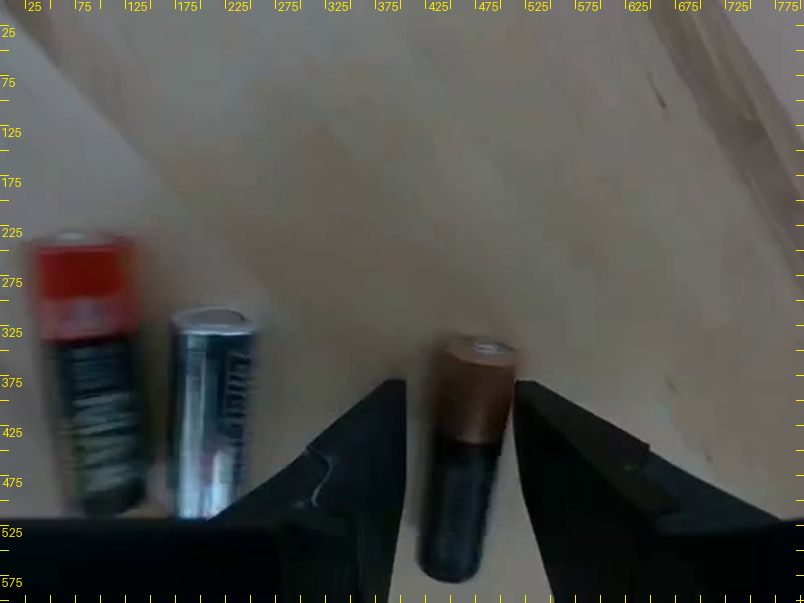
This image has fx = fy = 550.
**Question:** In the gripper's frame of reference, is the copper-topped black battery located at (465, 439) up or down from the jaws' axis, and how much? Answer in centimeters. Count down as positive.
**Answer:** 0.5

